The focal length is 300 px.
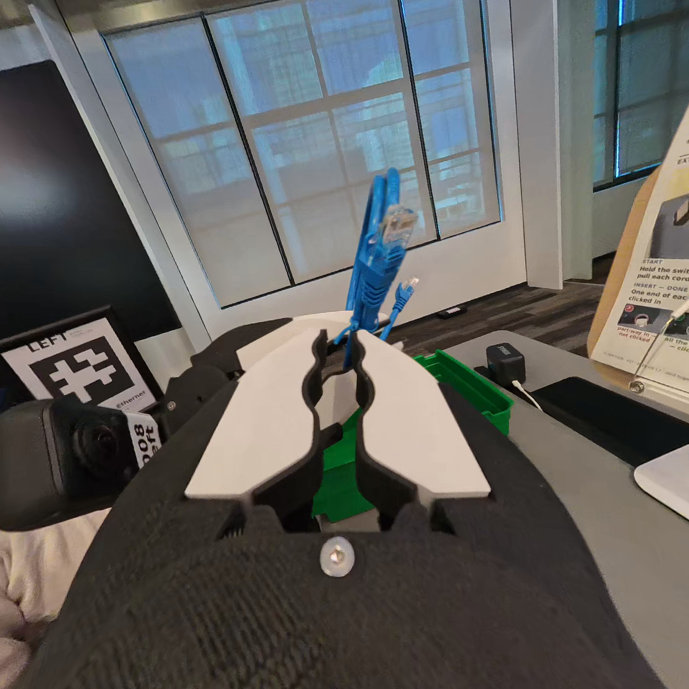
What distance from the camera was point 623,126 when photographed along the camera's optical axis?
3183 mm

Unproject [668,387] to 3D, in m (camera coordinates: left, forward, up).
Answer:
(-0.295, 0.275, -0.040)

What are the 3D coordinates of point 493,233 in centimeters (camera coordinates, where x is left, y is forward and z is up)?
(-152.9, 311.1, 113.7)

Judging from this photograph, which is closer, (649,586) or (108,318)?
(649,586)

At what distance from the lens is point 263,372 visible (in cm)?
9.9

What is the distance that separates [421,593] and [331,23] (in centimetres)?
349.7

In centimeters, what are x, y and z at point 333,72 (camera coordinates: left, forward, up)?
(9.7, 250.3, 224.8)

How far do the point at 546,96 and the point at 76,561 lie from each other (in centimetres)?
371.8

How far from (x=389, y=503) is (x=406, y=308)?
3.141 m

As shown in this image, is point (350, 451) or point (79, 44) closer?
point (350, 451)

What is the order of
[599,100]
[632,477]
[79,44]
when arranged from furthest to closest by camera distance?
[599,100] > [79,44] > [632,477]

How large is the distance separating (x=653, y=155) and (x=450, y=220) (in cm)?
248.6

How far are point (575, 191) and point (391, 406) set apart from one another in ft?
12.350

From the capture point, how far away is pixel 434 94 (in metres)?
2.716

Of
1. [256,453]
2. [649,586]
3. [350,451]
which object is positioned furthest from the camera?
[350,451]

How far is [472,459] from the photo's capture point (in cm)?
7.1

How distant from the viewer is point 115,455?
0.131m

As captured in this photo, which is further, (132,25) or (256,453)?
(132,25)

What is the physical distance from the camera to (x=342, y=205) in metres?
2.796

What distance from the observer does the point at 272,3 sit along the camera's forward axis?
7.511 feet

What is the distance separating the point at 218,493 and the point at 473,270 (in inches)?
137.73

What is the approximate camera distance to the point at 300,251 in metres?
2.814

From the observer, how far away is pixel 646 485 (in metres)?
0.337
